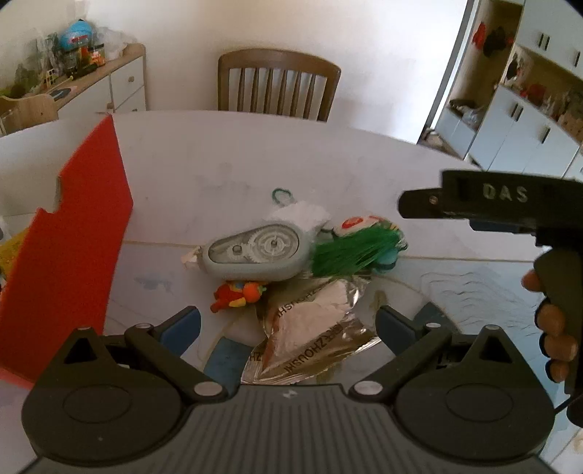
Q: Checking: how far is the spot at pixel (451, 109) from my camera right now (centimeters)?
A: About 224.0 centimeters
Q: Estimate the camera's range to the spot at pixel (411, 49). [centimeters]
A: About 83.9 centimeters
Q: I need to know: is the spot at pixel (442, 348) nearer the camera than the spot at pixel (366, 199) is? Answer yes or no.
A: Yes
